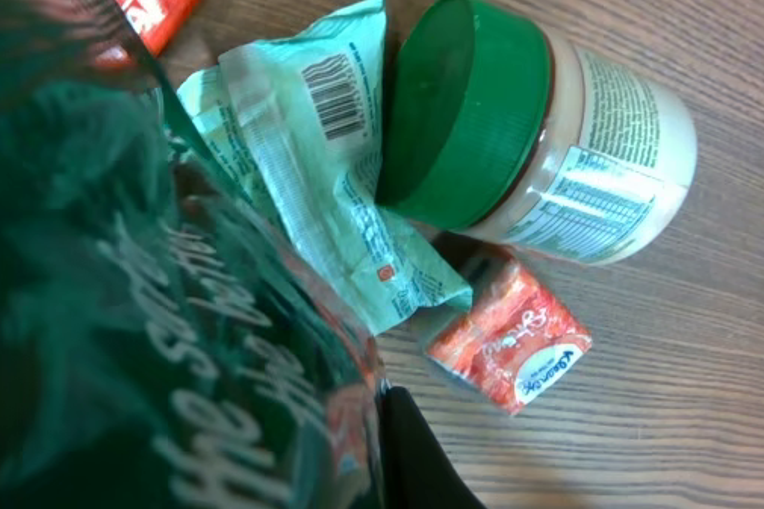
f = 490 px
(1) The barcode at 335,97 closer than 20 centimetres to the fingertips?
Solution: Yes.
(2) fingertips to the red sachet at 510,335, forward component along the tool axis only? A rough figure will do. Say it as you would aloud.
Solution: Ten centimetres.
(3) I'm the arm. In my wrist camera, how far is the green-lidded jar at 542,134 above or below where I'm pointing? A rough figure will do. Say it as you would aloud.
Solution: Four centimetres up.
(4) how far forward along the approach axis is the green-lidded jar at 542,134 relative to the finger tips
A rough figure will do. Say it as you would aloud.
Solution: Five centimetres.
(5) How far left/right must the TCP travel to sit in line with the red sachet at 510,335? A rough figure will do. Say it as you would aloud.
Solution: Six centimetres right.
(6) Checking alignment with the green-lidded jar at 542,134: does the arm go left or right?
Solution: Right.
